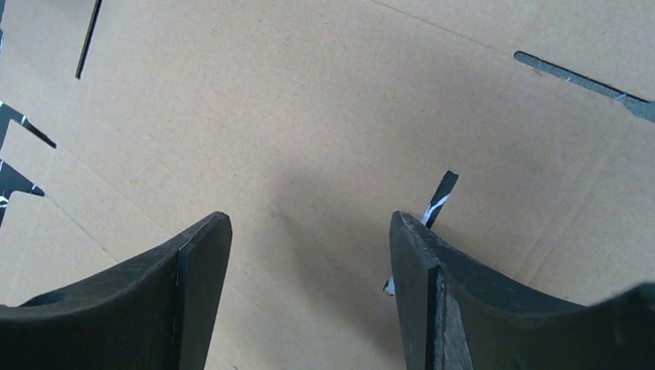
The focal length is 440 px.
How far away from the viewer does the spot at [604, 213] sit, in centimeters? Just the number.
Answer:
12.6
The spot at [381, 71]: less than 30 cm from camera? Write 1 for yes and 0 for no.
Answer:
1
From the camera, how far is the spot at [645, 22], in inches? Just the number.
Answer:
4.6
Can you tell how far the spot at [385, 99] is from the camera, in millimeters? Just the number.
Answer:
153
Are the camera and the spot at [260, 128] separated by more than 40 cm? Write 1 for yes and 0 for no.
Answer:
0
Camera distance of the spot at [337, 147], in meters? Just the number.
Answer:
0.163
